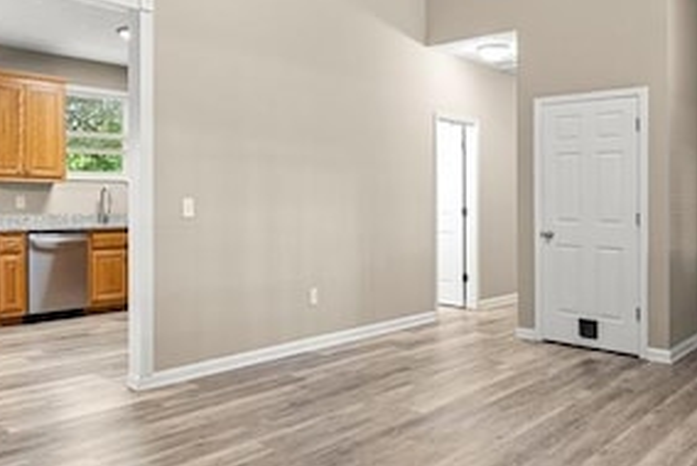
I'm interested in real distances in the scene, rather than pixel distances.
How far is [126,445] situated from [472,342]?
3280 millimetres

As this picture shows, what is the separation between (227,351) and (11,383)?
143 cm

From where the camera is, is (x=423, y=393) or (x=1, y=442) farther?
(x=423, y=393)

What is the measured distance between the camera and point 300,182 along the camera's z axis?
5.24 meters

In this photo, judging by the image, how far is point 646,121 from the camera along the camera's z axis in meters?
5.22

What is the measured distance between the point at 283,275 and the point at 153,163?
1.43 meters

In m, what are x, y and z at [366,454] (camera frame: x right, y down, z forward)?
(0.06, 1.03, 3.24)

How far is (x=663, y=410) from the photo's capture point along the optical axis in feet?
13.4

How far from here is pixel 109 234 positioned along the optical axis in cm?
704

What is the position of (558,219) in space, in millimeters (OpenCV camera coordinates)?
(1671, -126, 5750)

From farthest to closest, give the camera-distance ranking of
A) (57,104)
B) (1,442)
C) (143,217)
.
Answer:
(57,104) → (143,217) → (1,442)

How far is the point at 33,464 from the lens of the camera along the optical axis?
2.97 meters

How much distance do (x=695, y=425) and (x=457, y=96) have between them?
4015 millimetres

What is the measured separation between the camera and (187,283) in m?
4.43

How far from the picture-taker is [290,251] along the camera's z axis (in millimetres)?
5184

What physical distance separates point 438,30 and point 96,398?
442 centimetres

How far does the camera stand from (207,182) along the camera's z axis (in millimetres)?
4522

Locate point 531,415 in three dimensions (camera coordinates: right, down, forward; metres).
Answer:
(0.98, 1.00, 3.92)

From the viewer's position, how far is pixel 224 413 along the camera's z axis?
3776 millimetres

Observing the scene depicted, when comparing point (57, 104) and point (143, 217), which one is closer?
point (143, 217)

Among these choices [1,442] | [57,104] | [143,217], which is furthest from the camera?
[57,104]

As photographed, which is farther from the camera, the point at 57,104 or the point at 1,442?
the point at 57,104

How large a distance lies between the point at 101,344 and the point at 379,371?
2392 millimetres
